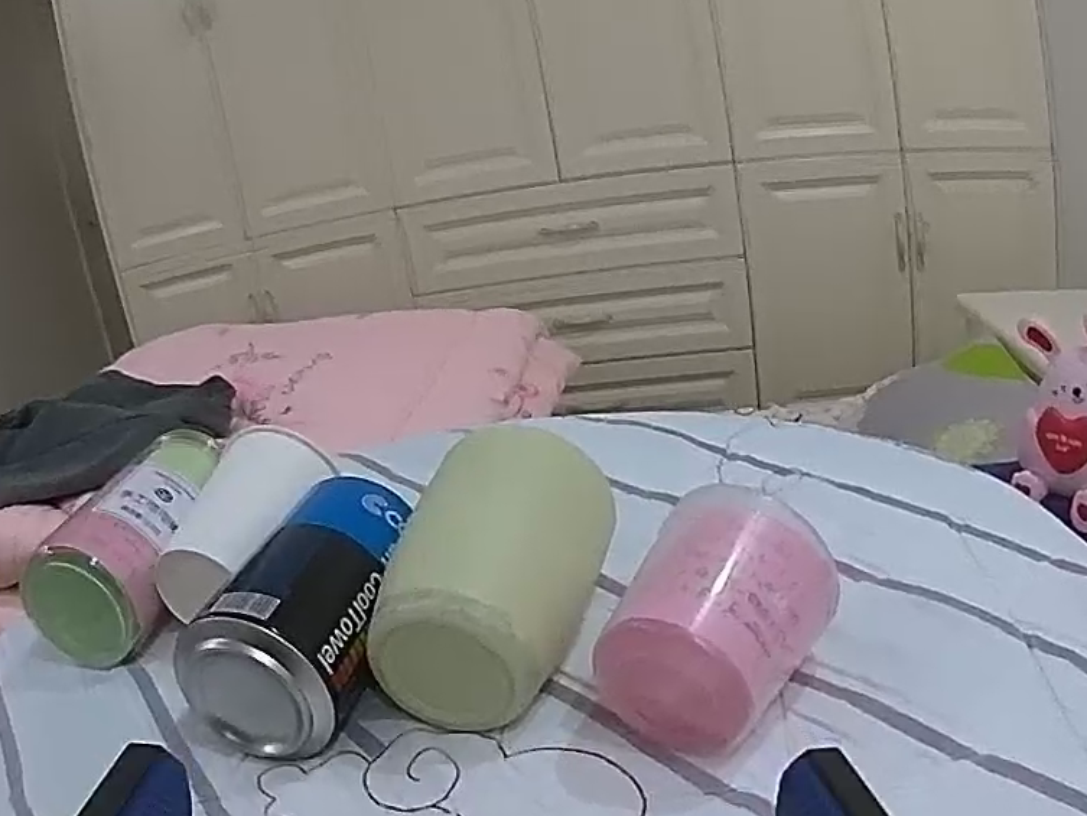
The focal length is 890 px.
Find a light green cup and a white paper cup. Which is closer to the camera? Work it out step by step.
Light green cup: pixel (498, 556), depth ~ 30.0 cm
White paper cup: pixel (266, 471), depth ~ 41.6 cm
Comparison: 30.0 < 41.6
Answer: light green cup
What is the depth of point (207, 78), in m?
1.91
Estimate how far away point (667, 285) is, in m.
1.97
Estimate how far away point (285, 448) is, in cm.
42.6
